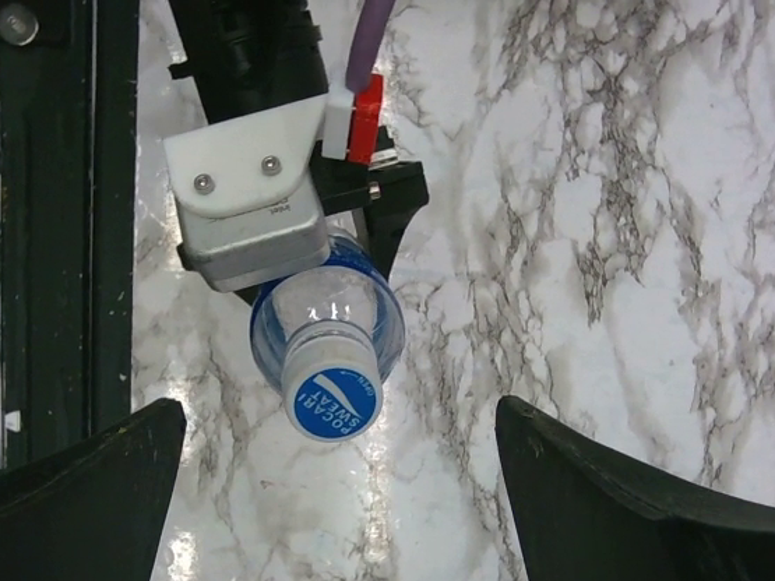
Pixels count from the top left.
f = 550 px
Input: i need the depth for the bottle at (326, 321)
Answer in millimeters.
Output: approximately 178mm
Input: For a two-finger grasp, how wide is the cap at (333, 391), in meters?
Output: approximately 0.029m
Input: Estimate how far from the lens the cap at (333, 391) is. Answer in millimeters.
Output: approximately 159mm
